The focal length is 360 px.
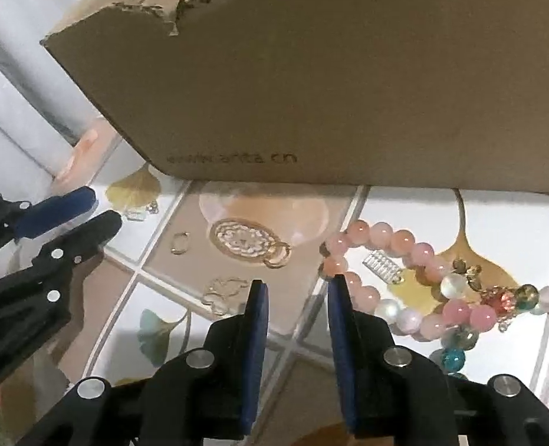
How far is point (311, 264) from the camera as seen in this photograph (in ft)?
0.50

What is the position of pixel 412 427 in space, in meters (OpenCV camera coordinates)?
(0.025, 0.040, 0.057)

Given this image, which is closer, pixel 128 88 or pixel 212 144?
pixel 128 88

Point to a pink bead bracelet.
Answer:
(381, 237)

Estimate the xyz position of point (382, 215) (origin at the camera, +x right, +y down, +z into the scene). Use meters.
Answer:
(0.046, -0.003, 0.151)

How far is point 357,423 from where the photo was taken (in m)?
0.07

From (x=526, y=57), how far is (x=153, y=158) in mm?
182

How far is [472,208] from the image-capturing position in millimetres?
136

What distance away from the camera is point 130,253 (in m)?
0.20

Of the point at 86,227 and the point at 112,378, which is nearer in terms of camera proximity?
the point at 112,378

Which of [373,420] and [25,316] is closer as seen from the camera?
[373,420]

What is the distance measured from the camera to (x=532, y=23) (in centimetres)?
6.4

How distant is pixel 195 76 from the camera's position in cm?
12.1

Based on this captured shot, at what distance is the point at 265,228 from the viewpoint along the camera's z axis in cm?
17.0

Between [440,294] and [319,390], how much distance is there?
5.9cm

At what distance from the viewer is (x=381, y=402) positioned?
7.0 centimetres

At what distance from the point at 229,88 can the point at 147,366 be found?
0.422 ft

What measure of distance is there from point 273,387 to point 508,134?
128 millimetres

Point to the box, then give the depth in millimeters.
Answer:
(416, 66), 92 millimeters
